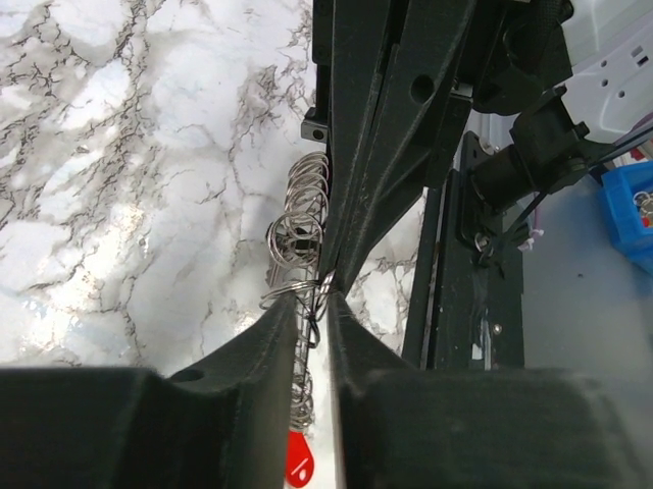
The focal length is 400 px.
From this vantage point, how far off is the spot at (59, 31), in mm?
274 millimeters

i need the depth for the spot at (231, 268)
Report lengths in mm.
275 millimeters

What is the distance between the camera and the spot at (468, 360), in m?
0.376 meters

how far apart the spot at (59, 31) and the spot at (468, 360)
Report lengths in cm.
42.1 centimeters

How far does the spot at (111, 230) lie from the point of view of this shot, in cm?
24.0 centimeters

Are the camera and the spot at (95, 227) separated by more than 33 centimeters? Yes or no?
No

